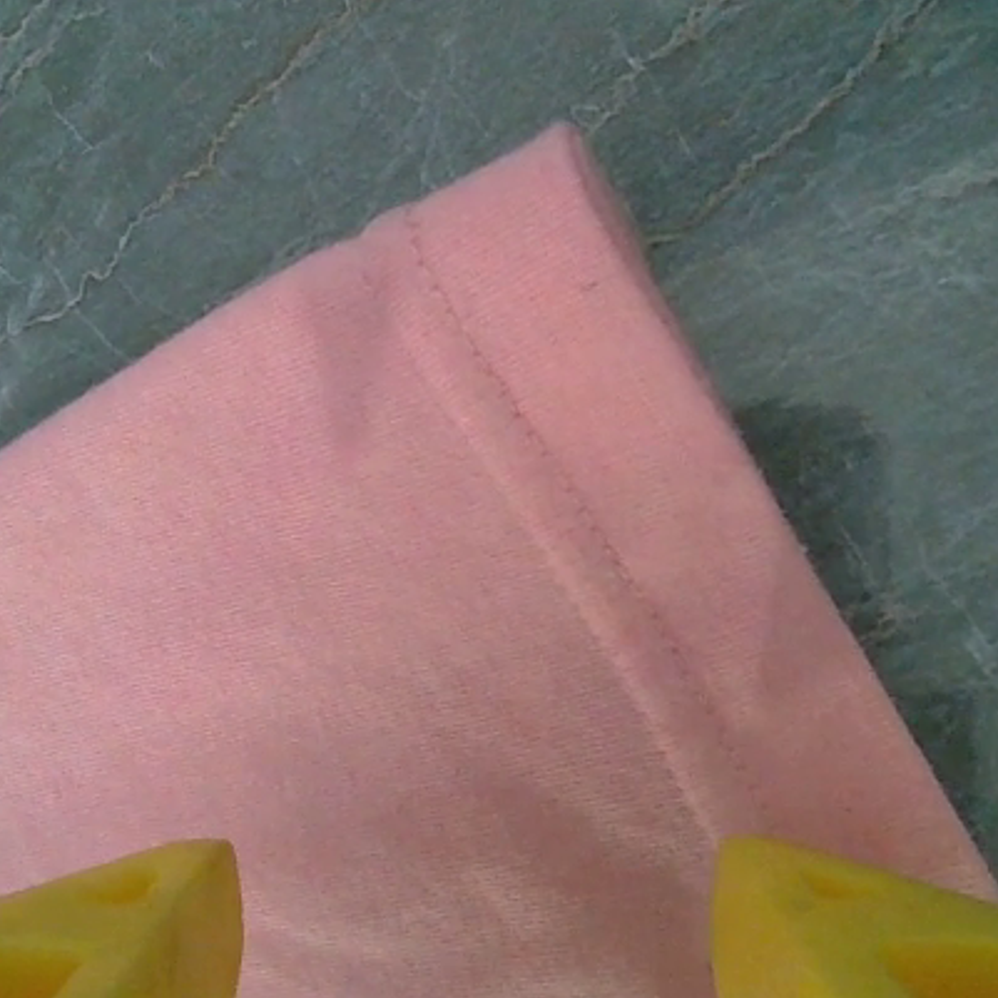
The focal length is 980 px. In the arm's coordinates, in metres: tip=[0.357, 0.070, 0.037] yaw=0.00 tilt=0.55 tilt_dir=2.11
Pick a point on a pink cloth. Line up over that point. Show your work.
Pink cloth: at (411, 648)
Spot straight below the gripper: (513, 836)
Gap right in the picture ≈ -0.010 m
Gap up in the picture ≈ 0.021 m
Picture right, in the arm's axes = (cos(yaw), sin(yaw)) = (cos(0.00), sin(0.00)) = (1.000, 0.000)
Picture up, in the arm's axes = (-sin(yaw), cos(yaw)) = (0.000, 1.000)
Move = gap right * picture right + gap up * picture up = -0.010 * (1.000, 0.000) + 0.021 * (0.000, 1.000) = (-0.010, 0.021) m
Target = tip + move = (0.357, 0.070) + (-0.010, 0.021) = (0.347, 0.091) m
Length of the move = sqrt((-0.010)^2 + 0.021^2) = 0.023 m
Lined up already (within 0.02 m)? 0.023 >= 0.02, so no
